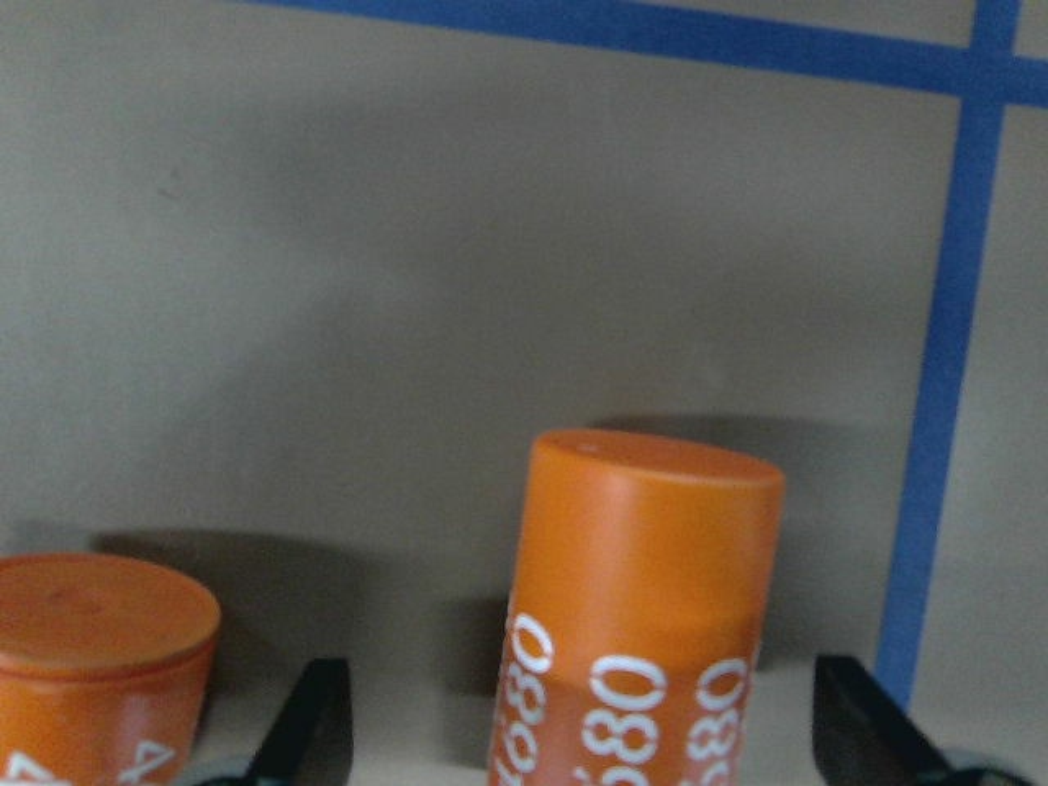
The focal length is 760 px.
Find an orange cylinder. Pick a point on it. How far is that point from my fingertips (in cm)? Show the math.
Where the fingertips would meet: at (587, 668), depth: about 16.0 cm
Orange cylinder: at (649, 533), depth: about 11.6 cm
Forward = object depth - fingertip depth = 11.6 - 16.0 = -4.4 cm
Right of the fingertips: about 0.6 cm
Down from the fingertips: about -3.7 cm
Distance = sqrt(forward^2 + right^2 + down^2) = sqrt((-4.4)^2 + 0.6^2 + (-3.7)^2) = 5.8 cm
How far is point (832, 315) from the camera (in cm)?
16.2
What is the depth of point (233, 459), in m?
0.16
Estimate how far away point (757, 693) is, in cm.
17.0
